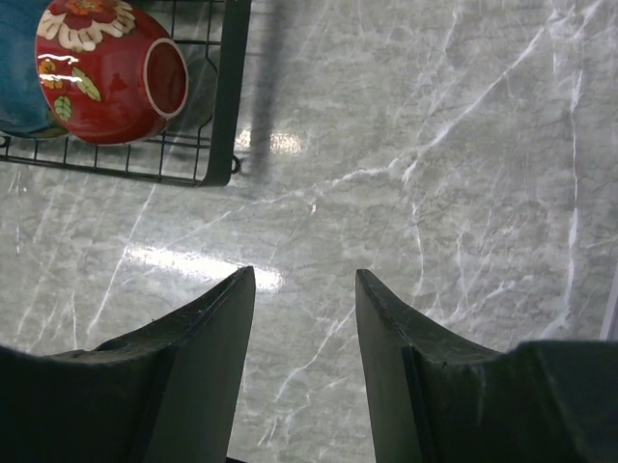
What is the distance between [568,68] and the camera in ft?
0.992

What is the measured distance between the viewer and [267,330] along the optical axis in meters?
0.380

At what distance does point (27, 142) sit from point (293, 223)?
311 mm

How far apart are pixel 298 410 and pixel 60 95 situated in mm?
343

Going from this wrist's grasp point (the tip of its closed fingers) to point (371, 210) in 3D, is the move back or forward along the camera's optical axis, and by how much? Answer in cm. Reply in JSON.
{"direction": "forward", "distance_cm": 19.7}

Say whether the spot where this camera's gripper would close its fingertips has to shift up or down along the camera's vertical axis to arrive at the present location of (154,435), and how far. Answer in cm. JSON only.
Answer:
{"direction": "down", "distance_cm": 1.7}

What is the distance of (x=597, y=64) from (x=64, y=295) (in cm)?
56.3

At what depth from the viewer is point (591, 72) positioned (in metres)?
0.299

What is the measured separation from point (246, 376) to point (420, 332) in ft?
1.134

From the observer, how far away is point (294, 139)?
0.353 m

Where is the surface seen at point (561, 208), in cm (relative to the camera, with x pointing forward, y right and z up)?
(31.5, 20.5, 1.7)

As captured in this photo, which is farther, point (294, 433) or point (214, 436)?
point (294, 433)

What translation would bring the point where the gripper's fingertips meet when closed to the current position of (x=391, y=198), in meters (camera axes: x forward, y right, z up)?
(0.192, 0.073, 0.047)

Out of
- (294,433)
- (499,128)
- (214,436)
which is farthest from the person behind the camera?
(294,433)

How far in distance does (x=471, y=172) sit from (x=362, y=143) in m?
0.098

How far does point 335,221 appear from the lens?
354 mm

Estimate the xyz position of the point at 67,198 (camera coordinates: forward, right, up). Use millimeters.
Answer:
(410, -271, 34)

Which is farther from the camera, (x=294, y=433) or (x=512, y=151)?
(x=294, y=433)

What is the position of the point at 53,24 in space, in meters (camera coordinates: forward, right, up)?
(0.254, -0.178, 0.139)

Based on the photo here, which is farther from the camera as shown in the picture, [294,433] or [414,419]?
[294,433]

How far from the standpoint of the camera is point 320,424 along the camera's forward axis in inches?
14.97

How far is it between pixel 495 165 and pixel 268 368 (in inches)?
11.32

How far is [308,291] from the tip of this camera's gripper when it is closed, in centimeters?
22.1

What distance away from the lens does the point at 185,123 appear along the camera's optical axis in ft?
1.216

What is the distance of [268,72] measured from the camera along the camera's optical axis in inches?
13.80

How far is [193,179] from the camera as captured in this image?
35.0cm

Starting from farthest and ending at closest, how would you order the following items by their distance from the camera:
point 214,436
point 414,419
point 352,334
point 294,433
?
1. point 294,433
2. point 352,334
3. point 214,436
4. point 414,419
